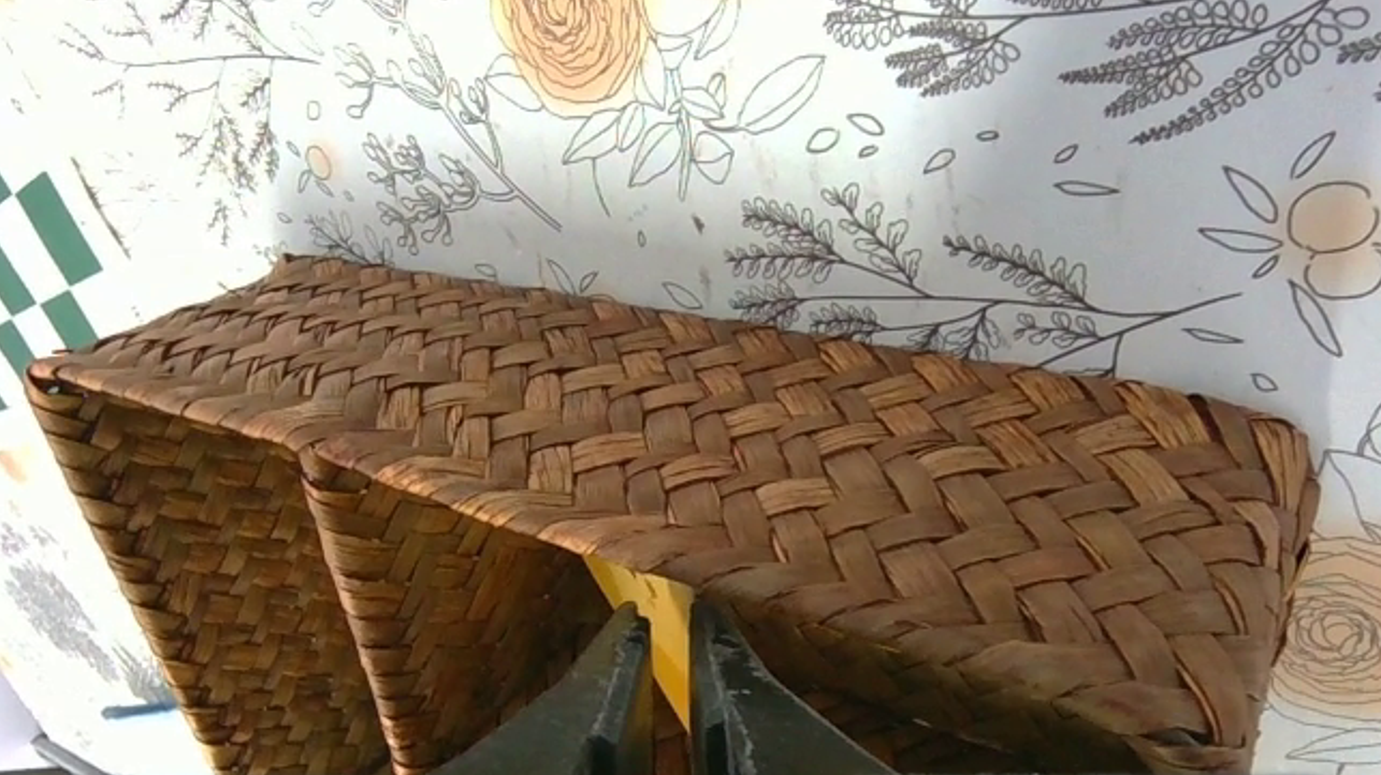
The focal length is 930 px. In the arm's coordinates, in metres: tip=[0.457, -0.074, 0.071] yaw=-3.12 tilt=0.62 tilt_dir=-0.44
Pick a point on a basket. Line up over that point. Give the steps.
Basket: pixel (991, 542)
Spot straight below the gripper: (842, 434)
Offset right in the picture: about 0.044 m
Offset up in the picture: about 0.026 m (as if seen from straight overhead; perspective puts the point's pixel below the landing spot)
Picture right, in the arm's axes = (cos(yaw), sin(yaw)) = (cos(-3.12), sin(-3.12)) = (-1.000, -0.022)
Picture up, in the arm's axes = (-sin(yaw), cos(yaw)) = (0.022, -1.000)
Move = offset right * picture right + offset up * picture up = 0.044 * (-1.000, -0.022) + 0.026 * (0.022, -1.000) = (-0.043, -0.027) m
Target = tip + move = (0.457, -0.074) + (-0.043, -0.027) = (0.414, -0.101) m
Length of the move = sqrt((-0.043)^2 + (-0.027)^2) = 0.051 m
Lined up before the move (within 0.02 m)? 0.051 >= 0.02, so no
